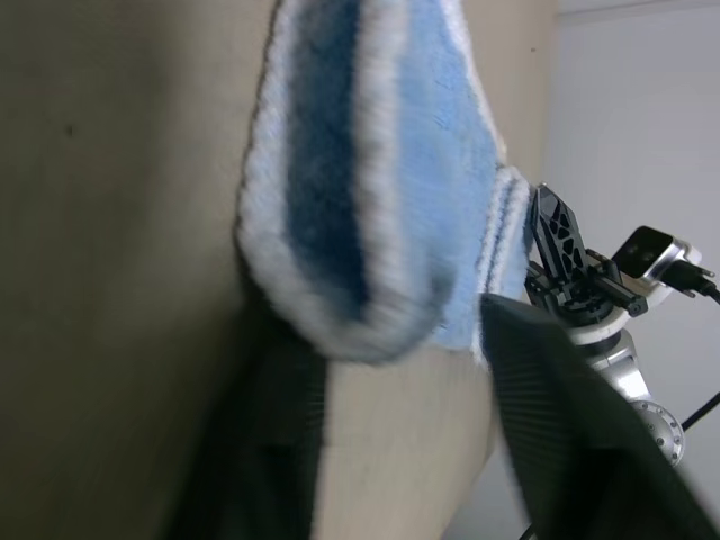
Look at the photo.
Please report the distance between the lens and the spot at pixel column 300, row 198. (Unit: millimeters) I'd estimate 79 millimeters.
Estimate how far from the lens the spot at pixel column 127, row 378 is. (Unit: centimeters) I'd say 6.4 centimeters.
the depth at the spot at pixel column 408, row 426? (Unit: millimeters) Maybe 186 millimeters.
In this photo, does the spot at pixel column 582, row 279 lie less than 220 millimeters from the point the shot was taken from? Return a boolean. false
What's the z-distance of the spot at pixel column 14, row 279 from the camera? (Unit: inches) I'd say 2.0 inches.
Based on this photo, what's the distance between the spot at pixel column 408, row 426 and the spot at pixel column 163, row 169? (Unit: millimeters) Roughly 153 millimeters in a straight line.
